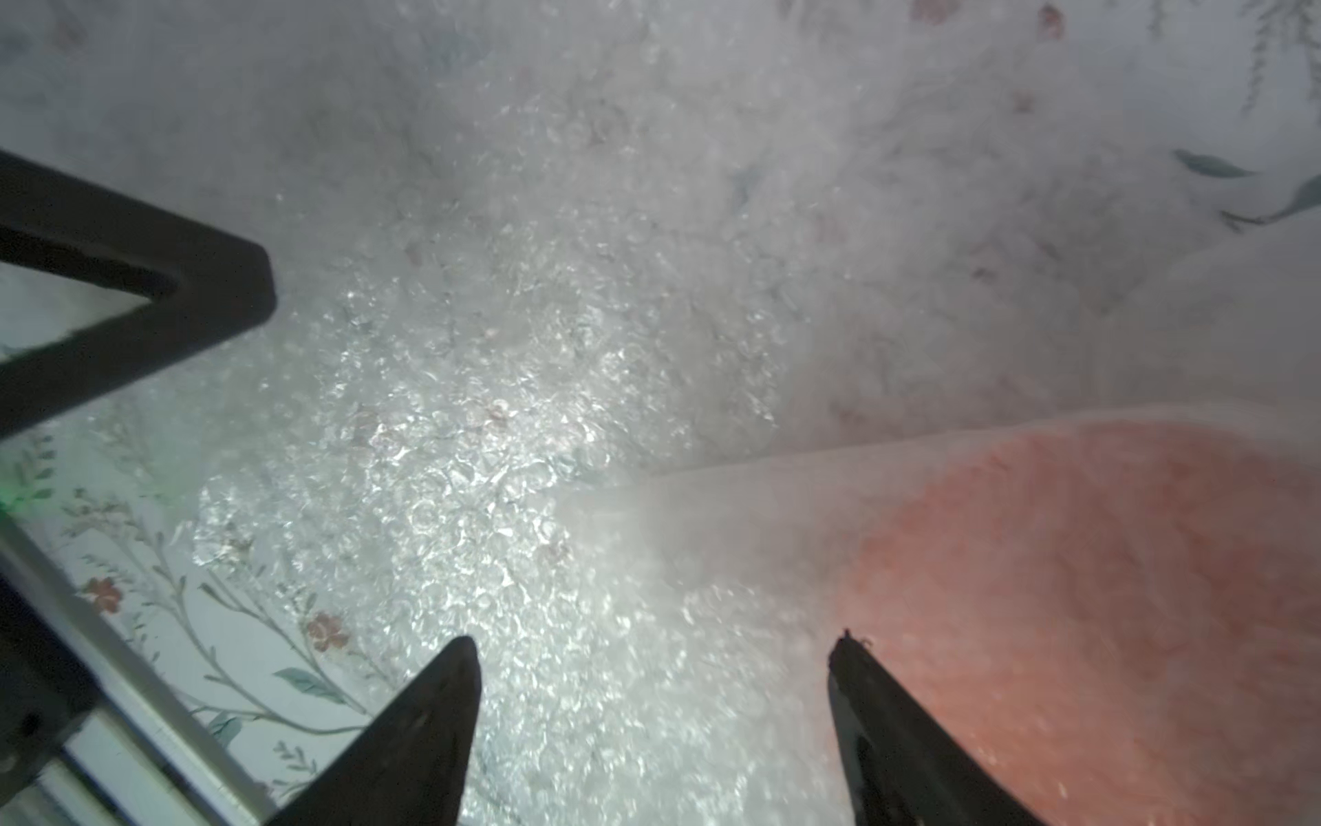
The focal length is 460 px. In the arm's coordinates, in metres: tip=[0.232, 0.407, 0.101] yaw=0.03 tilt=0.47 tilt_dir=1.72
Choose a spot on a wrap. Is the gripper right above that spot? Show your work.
Wrap: at (1072, 572)
Spot straight below the gripper: (670, 551)
Gap right in the picture ≈ 0.146 m
Gap up in the picture ≈ -0.004 m
Picture right, in the arm's axes = (cos(yaw), sin(yaw)) = (cos(0.03), sin(0.03)) = (1.000, 0.030)
Picture up, in the arm's axes = (-sin(yaw), cos(yaw)) = (-0.030, 1.000)
Move = gap right · picture right + gap up · picture up = 0.146 · (1.000, 0.030) + (-0.004) · (-0.030, 1.000) = (0.146, 0.000) m
Target = tip + move = (0.232, 0.407) + (0.146, 0.000) = (0.378, 0.407) m
Length of the move = √(0.146² + 0.000²) = 0.146 m
Lined up (within 0.02 m)? 0.146 ≥ 0.02, so no
